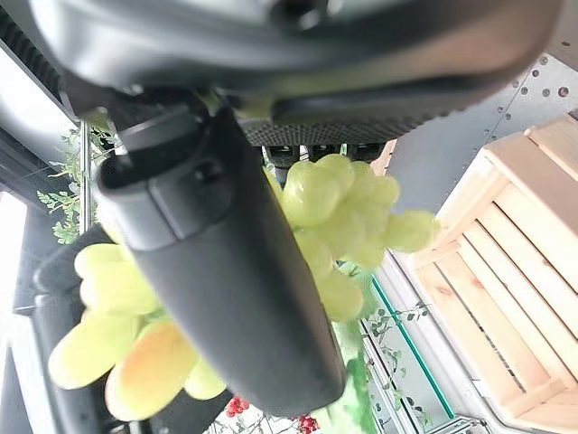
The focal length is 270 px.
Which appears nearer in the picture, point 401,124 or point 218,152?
point 218,152

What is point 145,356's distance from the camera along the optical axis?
89 mm

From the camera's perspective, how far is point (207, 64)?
0.145 ft

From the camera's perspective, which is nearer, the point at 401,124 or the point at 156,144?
the point at 156,144

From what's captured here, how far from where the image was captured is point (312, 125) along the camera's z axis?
0.07 meters

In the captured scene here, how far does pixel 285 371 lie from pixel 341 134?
0.07 metres

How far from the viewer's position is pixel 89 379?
0.324ft

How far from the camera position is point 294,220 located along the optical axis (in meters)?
0.10

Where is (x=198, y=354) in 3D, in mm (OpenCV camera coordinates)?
(-32, 47, 99)

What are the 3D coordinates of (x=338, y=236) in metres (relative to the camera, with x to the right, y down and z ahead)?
(0.020, 0.004, 0.105)

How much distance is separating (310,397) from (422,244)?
7.7cm

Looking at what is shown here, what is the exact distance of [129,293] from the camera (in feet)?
0.33

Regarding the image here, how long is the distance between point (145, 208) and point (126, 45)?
2.5 cm

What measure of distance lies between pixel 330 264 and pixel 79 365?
3.75 inches

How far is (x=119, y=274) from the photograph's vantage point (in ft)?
0.34

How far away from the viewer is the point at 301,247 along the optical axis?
3.74 inches

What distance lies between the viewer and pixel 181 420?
0.503ft

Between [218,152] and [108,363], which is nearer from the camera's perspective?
[218,152]

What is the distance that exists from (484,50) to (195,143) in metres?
0.05

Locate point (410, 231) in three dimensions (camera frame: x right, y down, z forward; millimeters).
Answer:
(53, 3, 118)

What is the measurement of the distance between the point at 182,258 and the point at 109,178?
0.063 ft
